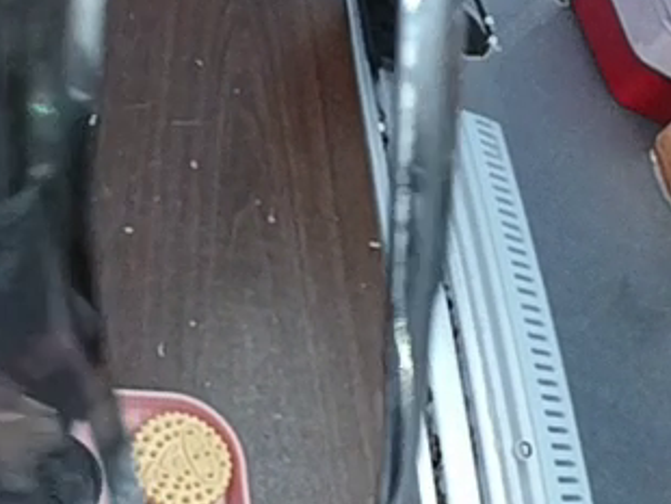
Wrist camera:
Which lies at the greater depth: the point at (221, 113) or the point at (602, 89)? The point at (602, 89).
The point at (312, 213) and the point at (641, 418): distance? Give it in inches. 10.7 inches.
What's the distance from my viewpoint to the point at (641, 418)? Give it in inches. 18.8 inches.
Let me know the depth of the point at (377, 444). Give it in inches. 14.7 inches.
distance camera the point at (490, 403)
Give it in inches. 16.6 inches.
